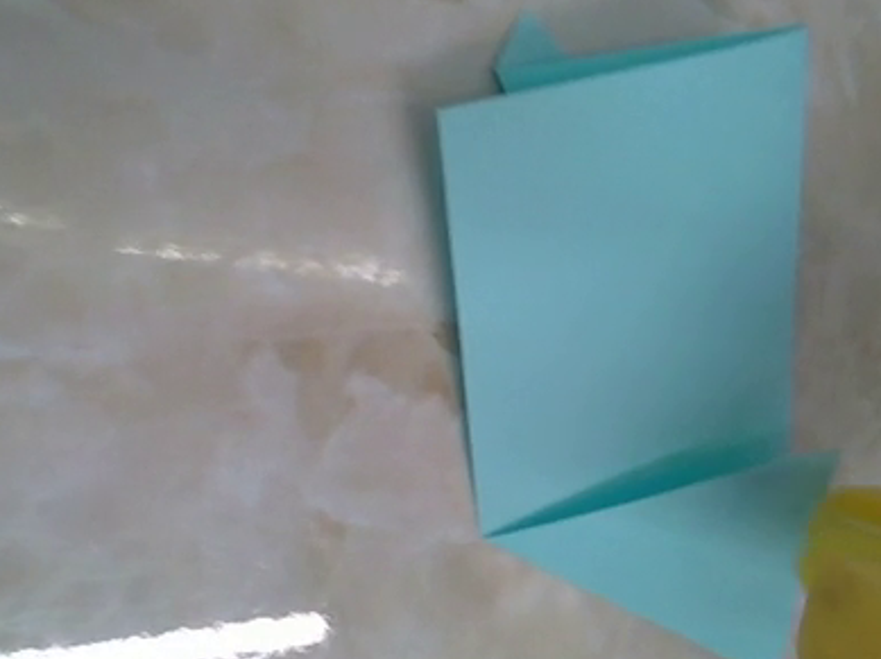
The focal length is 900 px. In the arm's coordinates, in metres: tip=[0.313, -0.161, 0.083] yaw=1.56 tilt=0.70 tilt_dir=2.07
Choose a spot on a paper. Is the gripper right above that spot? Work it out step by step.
Paper: at (623, 193)
Spot straight below the gripper: (121, 431)
Offset right in the image ~ 0.108 m
Offset up in the image ~ 0.037 m
Image right, in the arm's axes = (cos(yaw), sin(yaw)) = (cos(1.56), sin(1.56)) = (0.011, 1.000)
Image up, in the arm's axes = (-sin(yaw), cos(yaw)) = (-1.000, 0.011)
Move = offset right * image right + offset up * image up = 0.108 * (0.011, 1.000) + 0.037 * (-1.000, 0.011) = (-0.036, 0.108) m
Target = tip + move = (0.313, -0.161) + (-0.036, 0.108) = (0.277, -0.053) m
Length of the move = sqrt((-0.036)**2 + 0.108**2) = 0.114 m
Lined up (within 0.02 m)? 0.114 >= 0.02, so no
